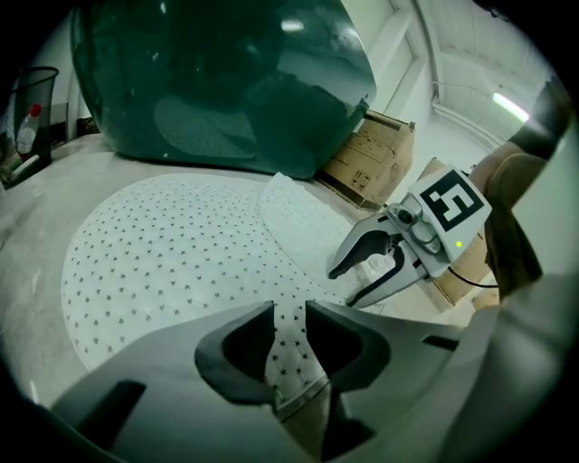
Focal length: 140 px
Check which of pixel [410, 174] and the mat at pixel [182, 254] is farther from the camera. Ranking pixel [410, 174] and the mat at pixel [182, 254] by depth, the farther comes out as pixel [410, 174].
Estimate the distance from the camera to pixel [256, 254]. Report lengths in meters. Relative to the camera, pixel [256, 254] sits at a depth of 0.164 m.
Which has the larger distance to the camera, pixel [351, 125] or pixel [233, 312]? Comparing pixel [233, 312] and pixel [351, 125], the more distant object is pixel [351, 125].
Pick the nearer of pixel [259, 243] and pixel [403, 302]. Depth-wise, of pixel [259, 243] and pixel [403, 302], the nearer is pixel [259, 243].
how far is pixel [403, 302] from the mat at pixel [182, 254] in real life
Report lengths in meters. The mat at pixel [182, 254] and pixel [403, 302] sit about 0.406 m from each other.
Work out how far pixel [389, 161] is from the camera's viewpoint. Report lengths in meters. The camera's distance to pixel [389, 161] comes out to 0.563 m.
Please estimate how far pixel [233, 312] lies from pixel [389, 161]. Report lengths in meters. The vector from pixel [233, 312] to pixel [389, 161] has a length of 0.842 m.
What's the 3D distance pixel [410, 174] to pixel [256, 254] in meters? The actual distance between pixel [410, 174] and pixel [256, 254] is close to 3.253 m.
